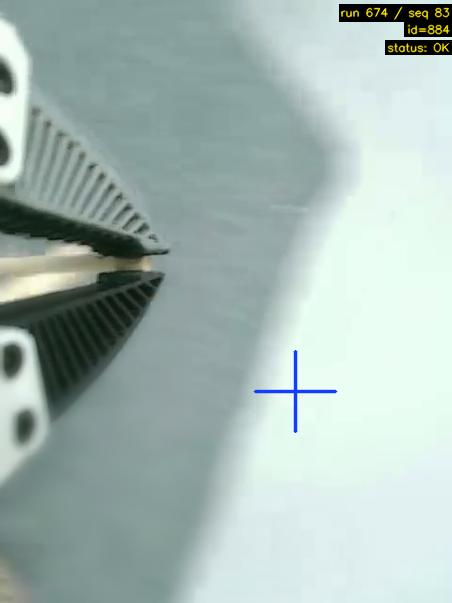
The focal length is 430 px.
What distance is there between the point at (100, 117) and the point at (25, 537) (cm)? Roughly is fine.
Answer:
34 cm
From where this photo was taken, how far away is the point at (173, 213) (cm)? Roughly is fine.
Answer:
41 cm
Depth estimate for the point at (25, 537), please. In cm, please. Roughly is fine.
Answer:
33 cm
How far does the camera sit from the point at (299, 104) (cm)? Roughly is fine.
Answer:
48 cm
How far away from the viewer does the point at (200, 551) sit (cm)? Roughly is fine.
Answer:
44 cm
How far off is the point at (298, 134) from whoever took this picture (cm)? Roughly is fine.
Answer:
48 cm
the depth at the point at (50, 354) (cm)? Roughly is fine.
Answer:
8 cm
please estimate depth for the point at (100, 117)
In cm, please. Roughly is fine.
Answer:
37 cm
